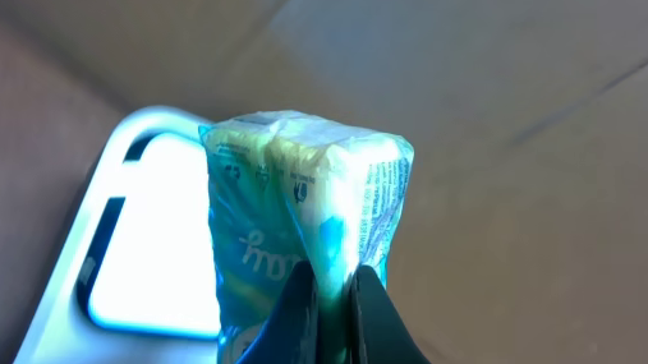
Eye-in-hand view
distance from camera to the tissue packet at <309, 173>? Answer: About 8.1 centimetres.
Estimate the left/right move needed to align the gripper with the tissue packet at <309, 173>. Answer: 0.7 centimetres left.
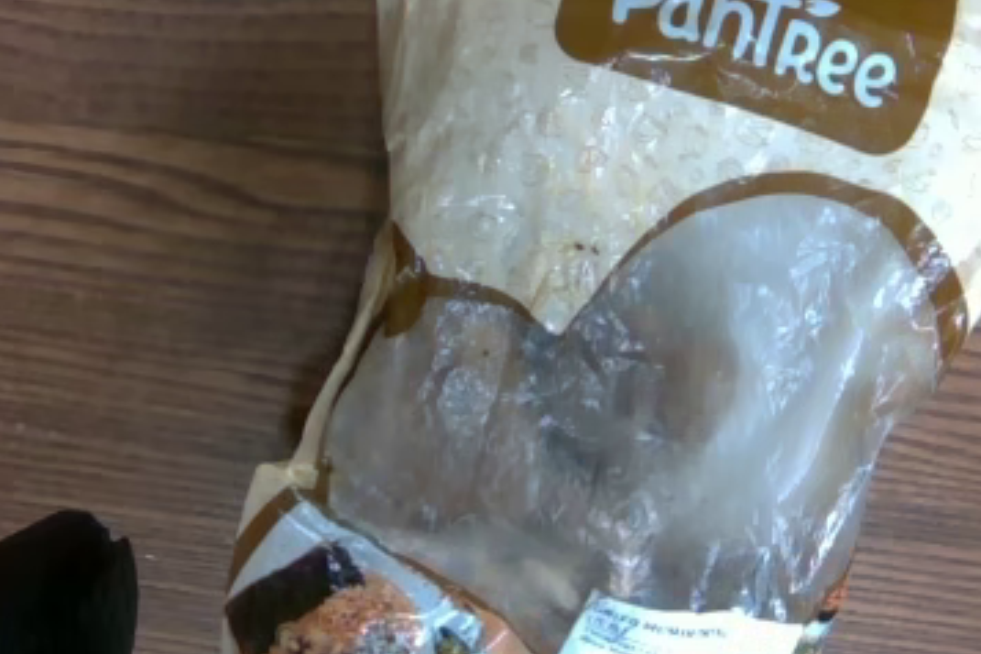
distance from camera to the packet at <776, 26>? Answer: About 16.1 centimetres.
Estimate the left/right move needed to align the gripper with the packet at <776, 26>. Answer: 4.2 centimetres right.
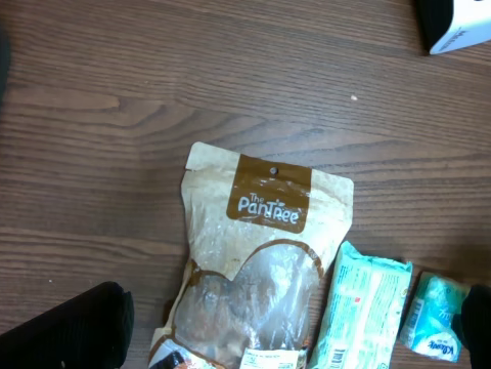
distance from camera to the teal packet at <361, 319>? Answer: About 30.8 centimetres.
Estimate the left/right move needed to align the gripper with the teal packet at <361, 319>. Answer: 6.9 centimetres right.
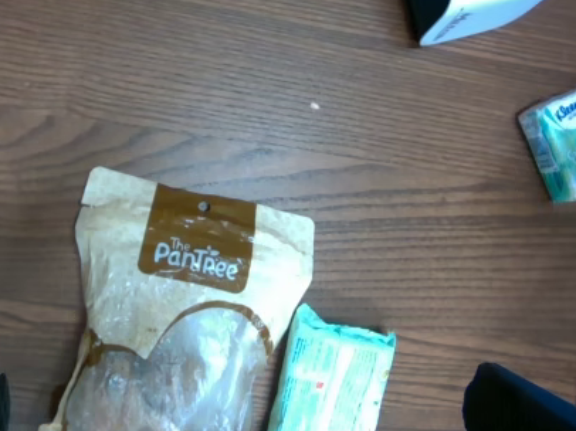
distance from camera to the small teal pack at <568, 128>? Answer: About 33.6 centimetres.
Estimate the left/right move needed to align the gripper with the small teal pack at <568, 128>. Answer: 25.4 centimetres right.
